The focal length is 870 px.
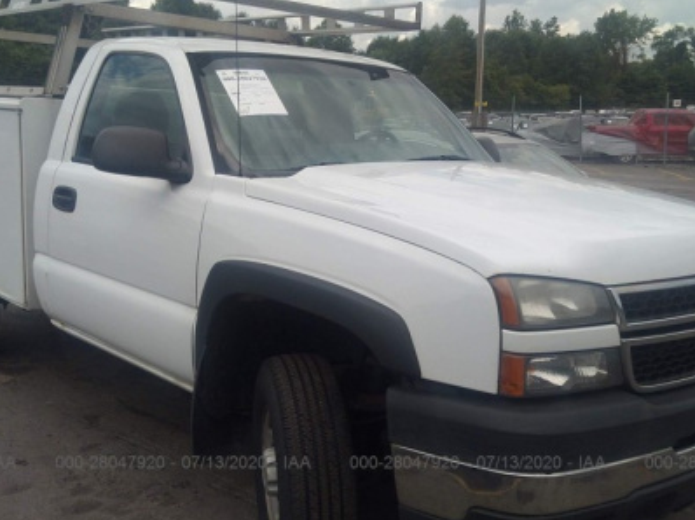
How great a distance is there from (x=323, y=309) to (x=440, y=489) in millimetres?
678

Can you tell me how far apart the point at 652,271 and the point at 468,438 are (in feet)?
2.57

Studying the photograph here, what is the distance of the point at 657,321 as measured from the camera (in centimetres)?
263

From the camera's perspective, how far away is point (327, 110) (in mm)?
3972

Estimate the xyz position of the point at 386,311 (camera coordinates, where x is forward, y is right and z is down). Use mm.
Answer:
(2634, 119, 156)

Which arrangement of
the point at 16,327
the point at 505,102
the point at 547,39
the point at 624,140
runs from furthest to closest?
the point at 547,39, the point at 505,102, the point at 624,140, the point at 16,327

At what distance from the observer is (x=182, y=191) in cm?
357

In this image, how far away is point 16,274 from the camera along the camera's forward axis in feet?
15.6

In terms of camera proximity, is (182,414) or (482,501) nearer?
(482,501)

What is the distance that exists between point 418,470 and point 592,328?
0.65 m

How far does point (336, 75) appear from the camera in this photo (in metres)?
4.25

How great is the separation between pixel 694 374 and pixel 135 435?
9.82 feet

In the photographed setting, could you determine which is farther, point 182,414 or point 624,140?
point 624,140

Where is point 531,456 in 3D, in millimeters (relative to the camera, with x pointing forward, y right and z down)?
(2426, 511, 545)

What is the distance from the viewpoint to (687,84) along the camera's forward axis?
50.2 metres

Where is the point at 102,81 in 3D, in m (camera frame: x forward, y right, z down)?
(4.36, -1.24, -0.90)

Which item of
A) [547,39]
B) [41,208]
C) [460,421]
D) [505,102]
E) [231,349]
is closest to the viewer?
[460,421]

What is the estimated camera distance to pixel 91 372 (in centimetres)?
575

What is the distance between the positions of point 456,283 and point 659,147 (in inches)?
1067

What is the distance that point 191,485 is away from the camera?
13.4ft

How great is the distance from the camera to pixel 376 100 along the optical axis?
4.27 metres

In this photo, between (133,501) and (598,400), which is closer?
(598,400)

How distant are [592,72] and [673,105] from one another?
745 inches
